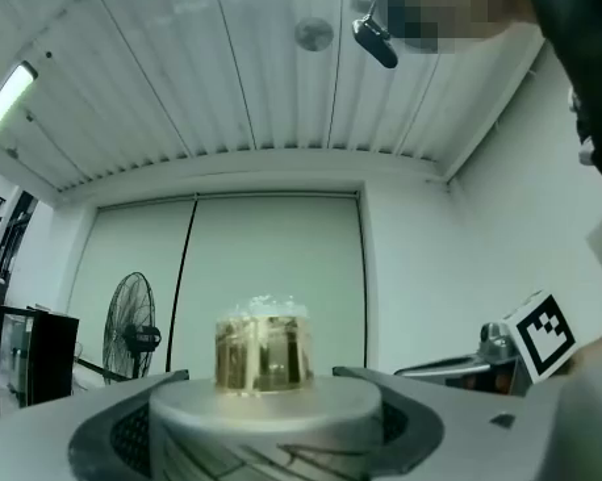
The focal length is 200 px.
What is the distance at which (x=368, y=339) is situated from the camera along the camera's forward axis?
60.32 inches

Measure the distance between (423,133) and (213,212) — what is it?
7.770ft

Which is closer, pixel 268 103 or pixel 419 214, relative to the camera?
pixel 268 103

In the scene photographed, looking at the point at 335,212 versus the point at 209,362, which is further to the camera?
the point at 335,212

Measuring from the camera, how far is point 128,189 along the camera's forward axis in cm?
194.7

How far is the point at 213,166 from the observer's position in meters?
1.991

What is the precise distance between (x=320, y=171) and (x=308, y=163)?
0.150 meters

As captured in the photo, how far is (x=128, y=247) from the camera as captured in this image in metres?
1.886

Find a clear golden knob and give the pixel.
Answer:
[263,351]

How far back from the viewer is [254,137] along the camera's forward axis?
1920mm

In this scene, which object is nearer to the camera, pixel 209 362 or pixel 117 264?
pixel 209 362

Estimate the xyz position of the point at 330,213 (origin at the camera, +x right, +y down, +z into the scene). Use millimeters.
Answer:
(304, -277, 2072)

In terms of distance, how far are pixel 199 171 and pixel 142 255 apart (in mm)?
1182

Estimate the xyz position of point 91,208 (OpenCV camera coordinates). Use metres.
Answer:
(-3.141, -0.633, 2.039)

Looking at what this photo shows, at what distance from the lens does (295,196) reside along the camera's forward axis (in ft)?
7.067

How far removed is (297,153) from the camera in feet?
6.727

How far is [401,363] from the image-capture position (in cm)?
132.0

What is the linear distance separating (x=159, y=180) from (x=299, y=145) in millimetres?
1636
